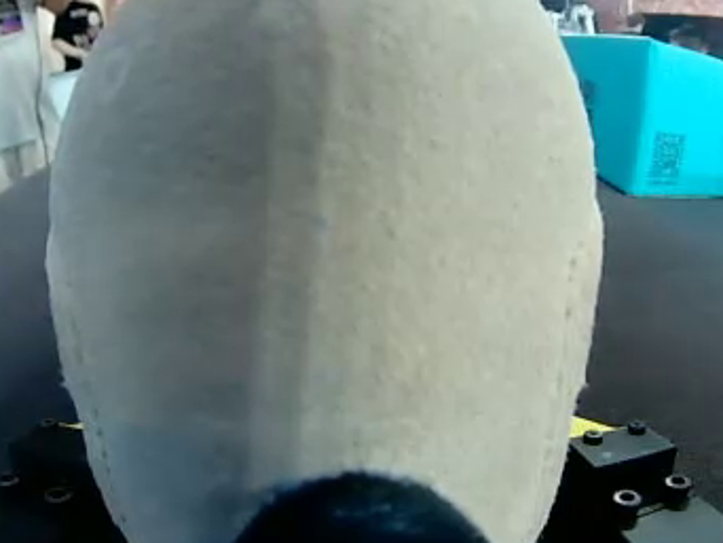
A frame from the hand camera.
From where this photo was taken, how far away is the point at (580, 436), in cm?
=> 7.9 cm
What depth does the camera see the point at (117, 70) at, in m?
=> 0.040 m
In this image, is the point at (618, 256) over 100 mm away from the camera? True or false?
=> true
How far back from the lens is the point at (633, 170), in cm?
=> 33.3 cm
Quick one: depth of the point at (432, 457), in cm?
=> 4.7 cm
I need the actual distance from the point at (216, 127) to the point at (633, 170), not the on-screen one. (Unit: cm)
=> 39.5 cm
